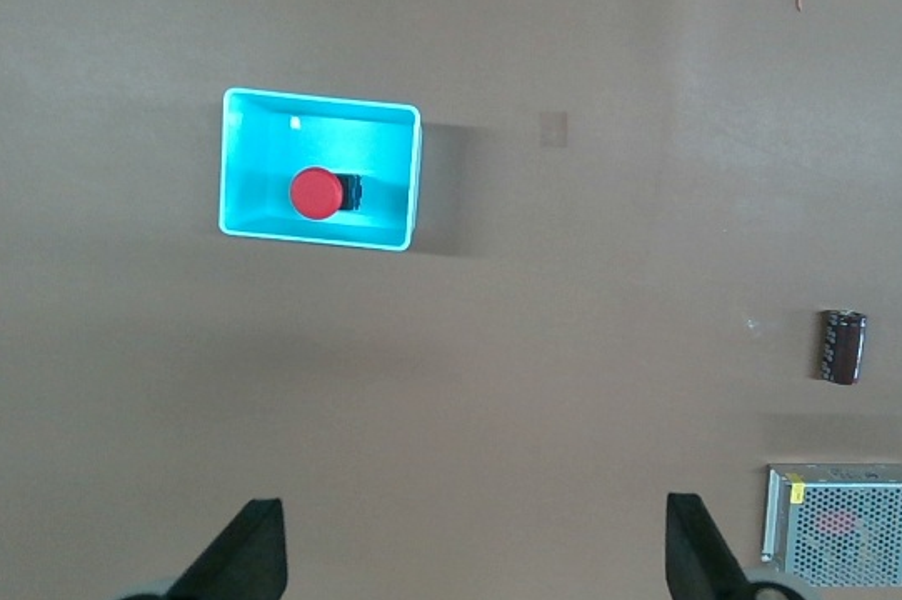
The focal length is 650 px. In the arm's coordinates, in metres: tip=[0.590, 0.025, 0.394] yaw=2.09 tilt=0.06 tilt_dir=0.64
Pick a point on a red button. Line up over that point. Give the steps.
Red button: at (317, 192)
Spot straight below the gripper: (505, 271)
Error right in the image ≈ -0.137 m
Error up in the image ≈ 0.073 m
Image right, in the arm's axes = (cos(yaw), sin(yaw)) = (cos(2.09), sin(2.09)) = (-0.496, 0.868)
Image up, in the arm's axes = (-sin(yaw), cos(yaw)) = (-0.868, -0.496)
Move = error right × image right + error up × image up = -0.137 × (-0.496, 0.868) + 0.073 × (-0.868, -0.496) = (0.005, -0.155) m
New position = tip + move = (0.590, 0.025) + (0.005, -0.155) = (0.595, -0.130) m
Distance to move = √(0.005² + (-0.155)²) = 0.155 m
Lined up before the move (within 0.02 m)? 0.155 ≥ 0.02, so no
